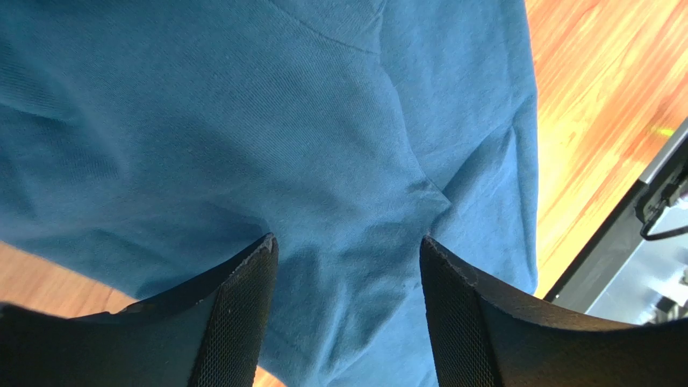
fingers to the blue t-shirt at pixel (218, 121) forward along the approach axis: 1.6 centimeters
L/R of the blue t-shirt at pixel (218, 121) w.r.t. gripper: left
